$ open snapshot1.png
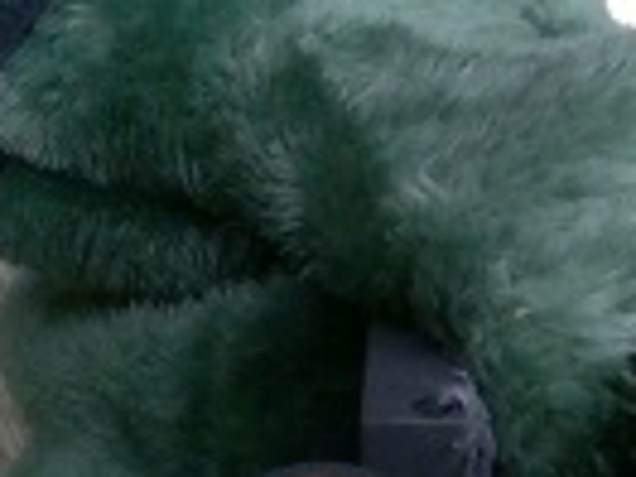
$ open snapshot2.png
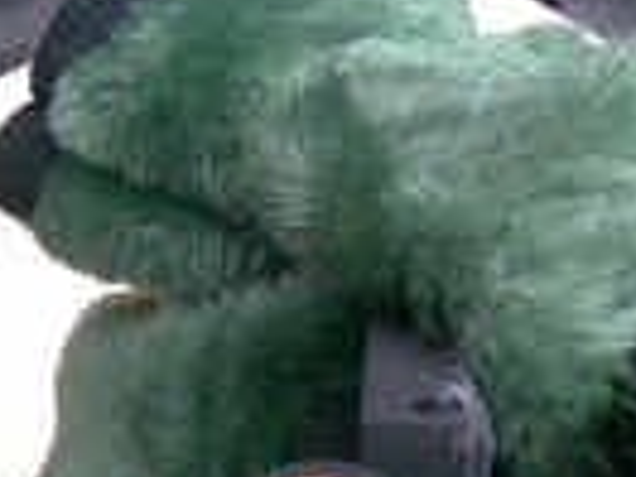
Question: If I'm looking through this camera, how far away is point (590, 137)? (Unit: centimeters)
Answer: 9.2

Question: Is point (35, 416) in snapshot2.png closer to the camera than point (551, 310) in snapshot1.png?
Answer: no

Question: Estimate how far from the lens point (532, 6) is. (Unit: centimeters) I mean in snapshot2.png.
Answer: 63.0

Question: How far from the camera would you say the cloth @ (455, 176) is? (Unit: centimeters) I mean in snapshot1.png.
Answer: 9.6

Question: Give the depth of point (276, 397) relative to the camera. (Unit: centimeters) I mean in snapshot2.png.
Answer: 11.2

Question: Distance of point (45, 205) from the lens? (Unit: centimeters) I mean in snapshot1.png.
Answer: 14.1

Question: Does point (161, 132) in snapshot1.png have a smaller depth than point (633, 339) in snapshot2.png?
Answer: no

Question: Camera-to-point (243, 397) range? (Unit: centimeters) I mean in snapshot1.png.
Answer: 11.9

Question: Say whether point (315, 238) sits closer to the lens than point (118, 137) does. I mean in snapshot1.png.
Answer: yes

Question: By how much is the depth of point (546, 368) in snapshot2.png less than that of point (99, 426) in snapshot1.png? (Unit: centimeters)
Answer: 4.8

